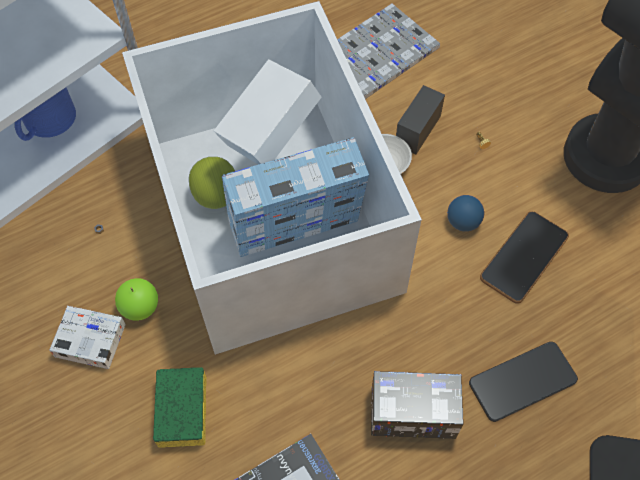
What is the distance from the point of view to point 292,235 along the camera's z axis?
4.185 feet

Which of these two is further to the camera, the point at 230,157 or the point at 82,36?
the point at 230,157

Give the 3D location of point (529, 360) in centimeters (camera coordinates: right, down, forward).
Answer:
(30.1, 17.3, 119.9)

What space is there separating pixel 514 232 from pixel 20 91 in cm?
76.5

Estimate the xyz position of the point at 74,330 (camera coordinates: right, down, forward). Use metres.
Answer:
(-0.354, 0.130, 1.203)

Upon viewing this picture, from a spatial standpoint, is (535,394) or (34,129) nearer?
(535,394)

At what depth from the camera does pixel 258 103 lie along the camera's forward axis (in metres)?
1.170

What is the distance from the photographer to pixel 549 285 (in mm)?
1265

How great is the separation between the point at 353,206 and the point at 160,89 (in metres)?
0.347

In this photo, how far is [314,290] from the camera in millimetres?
1142

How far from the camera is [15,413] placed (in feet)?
3.851

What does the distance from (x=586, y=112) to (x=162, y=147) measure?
718 mm

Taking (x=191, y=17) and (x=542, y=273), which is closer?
(x=542, y=273)

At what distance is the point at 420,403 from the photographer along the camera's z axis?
110.4cm

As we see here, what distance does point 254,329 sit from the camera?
46.67 inches

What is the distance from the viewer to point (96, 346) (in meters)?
1.191

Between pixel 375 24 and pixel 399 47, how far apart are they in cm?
6.8
